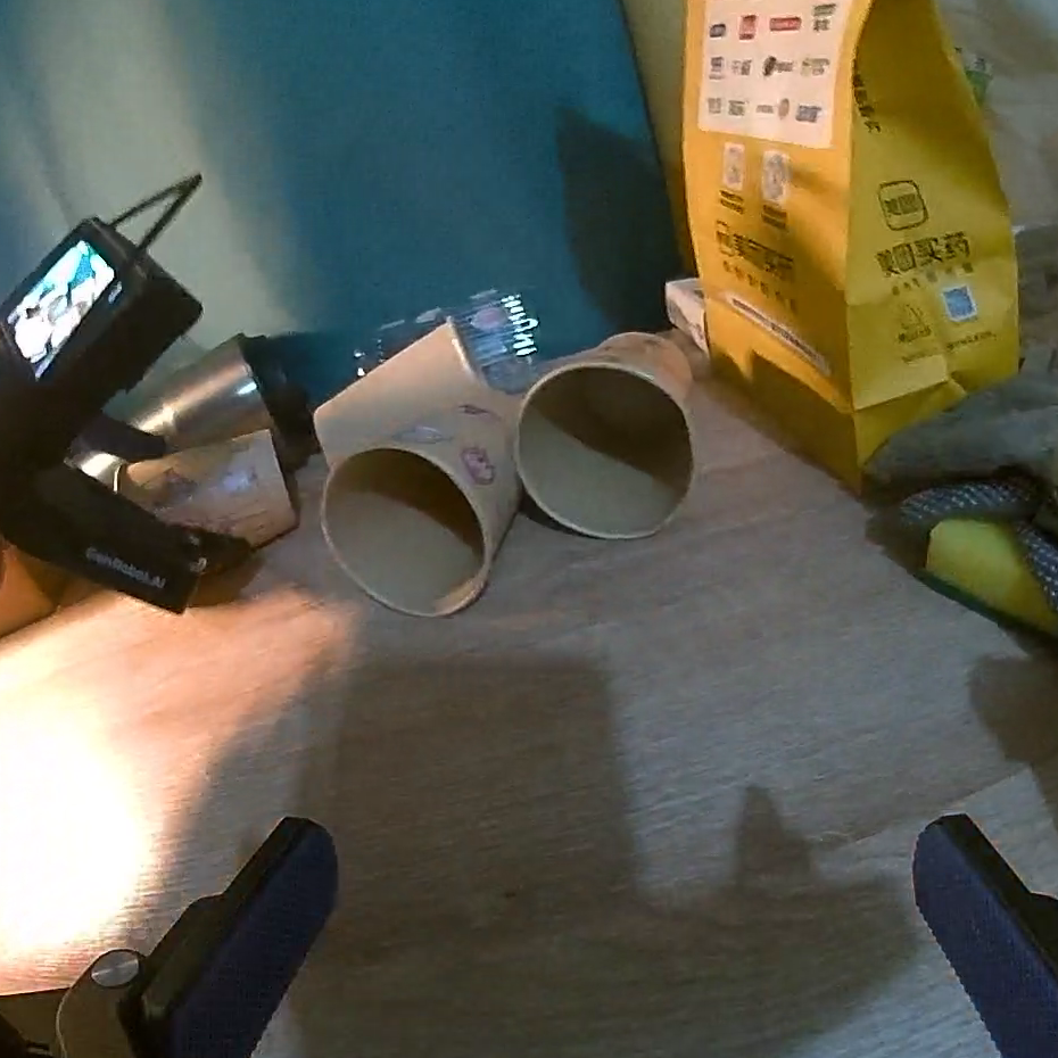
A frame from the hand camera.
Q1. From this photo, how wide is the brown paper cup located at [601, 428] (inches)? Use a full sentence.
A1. The width across the brown paper cup located at [601, 428] works out to 2.7 inches.

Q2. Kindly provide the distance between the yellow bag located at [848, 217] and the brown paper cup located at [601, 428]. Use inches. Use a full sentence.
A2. distance from the yellow bag located at [848, 217] to the brown paper cup located at [601, 428] is roughly 5.3 inches

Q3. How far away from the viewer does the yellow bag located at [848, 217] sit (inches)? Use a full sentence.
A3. The yellow bag located at [848, 217] has a depth from the camera of 7.7 inches.

